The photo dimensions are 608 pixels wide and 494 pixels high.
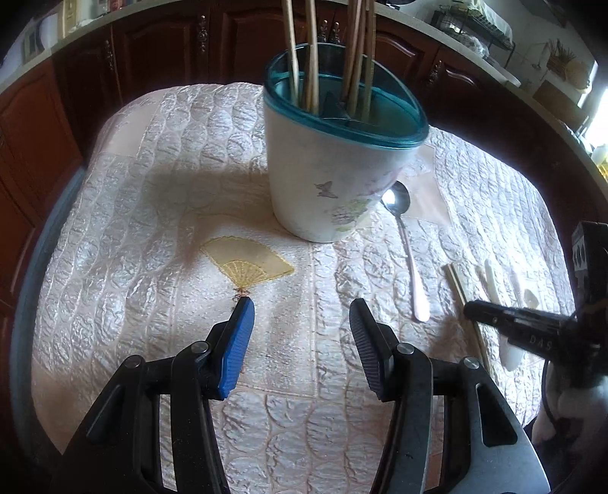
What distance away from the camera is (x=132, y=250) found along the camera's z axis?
16.5 cm

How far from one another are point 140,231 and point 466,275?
1.102 ft

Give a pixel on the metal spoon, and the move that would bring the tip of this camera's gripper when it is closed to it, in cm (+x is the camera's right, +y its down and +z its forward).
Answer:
(408, 247), offset (11.0, -3.6, 8.9)

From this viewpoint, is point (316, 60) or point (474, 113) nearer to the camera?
point (316, 60)

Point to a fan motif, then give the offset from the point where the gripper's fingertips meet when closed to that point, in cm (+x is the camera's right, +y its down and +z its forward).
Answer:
(247, 262), offset (-4.1, -2.4, 5.0)

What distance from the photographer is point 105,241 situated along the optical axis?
162 millimetres

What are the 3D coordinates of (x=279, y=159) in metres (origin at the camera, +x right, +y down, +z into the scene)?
(-0.014, -0.058, 0.144)

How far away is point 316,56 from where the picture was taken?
14.1cm

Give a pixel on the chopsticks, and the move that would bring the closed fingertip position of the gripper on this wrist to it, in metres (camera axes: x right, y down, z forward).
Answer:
(458,283), offset (0.168, 0.002, 0.077)

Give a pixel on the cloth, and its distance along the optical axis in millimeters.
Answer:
[152,228], 180 millimeters

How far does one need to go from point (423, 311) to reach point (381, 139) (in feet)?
0.504

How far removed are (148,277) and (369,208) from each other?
18.2 cm

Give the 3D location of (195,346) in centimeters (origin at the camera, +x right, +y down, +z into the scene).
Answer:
(-4.0, 3.7, 7.8)

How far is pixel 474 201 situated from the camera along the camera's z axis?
11.46 inches

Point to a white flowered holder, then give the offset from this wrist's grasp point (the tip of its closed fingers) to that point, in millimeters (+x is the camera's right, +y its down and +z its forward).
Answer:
(334, 182), offset (21, -75, 6)

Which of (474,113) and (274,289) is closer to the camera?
(274,289)

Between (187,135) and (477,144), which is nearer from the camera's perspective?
(187,135)

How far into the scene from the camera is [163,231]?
0.181 metres

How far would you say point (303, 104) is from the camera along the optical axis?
0.163m

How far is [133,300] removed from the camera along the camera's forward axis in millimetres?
143

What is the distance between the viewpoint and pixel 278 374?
141mm

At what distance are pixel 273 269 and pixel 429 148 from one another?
0.286 meters
